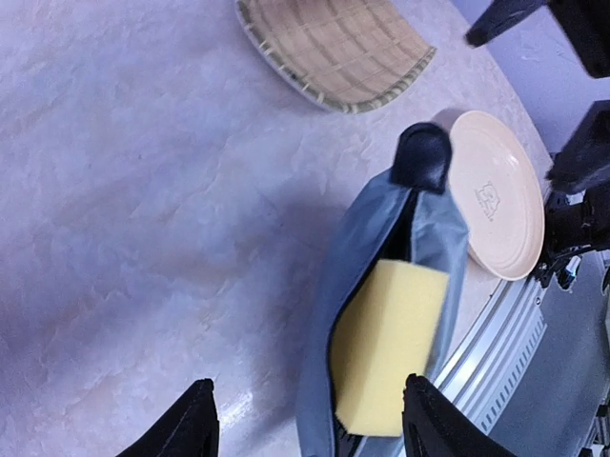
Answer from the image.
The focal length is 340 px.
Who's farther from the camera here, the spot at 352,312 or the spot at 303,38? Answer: spot at 303,38
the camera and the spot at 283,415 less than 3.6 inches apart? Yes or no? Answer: no
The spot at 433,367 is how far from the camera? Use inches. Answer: 6.4
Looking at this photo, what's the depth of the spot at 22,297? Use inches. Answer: 6.4
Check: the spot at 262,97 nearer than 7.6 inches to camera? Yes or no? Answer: no
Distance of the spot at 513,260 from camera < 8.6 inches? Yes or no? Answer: no
